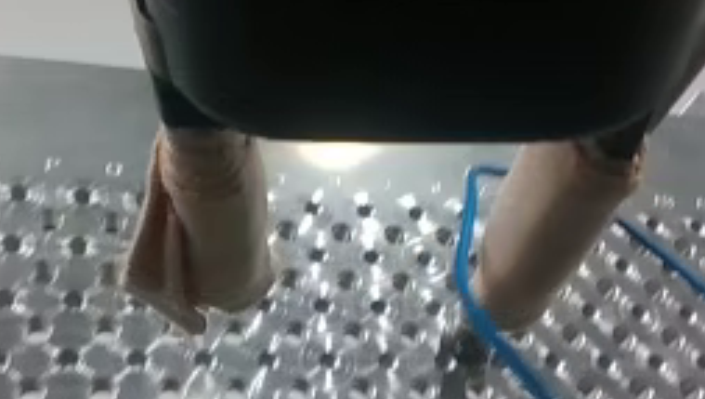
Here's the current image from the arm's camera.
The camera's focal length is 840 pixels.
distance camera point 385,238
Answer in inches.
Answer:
About 12.1in.
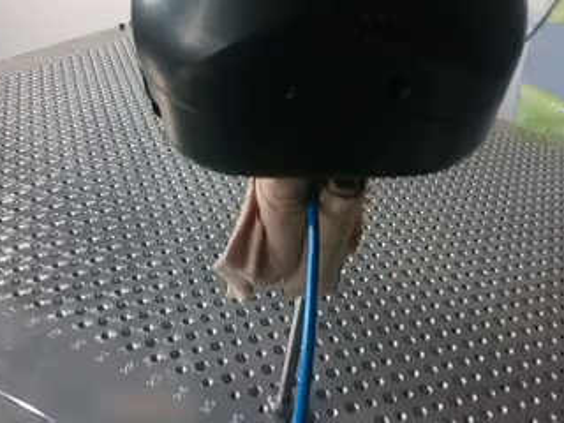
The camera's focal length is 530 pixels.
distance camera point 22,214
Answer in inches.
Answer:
About 18.5in.
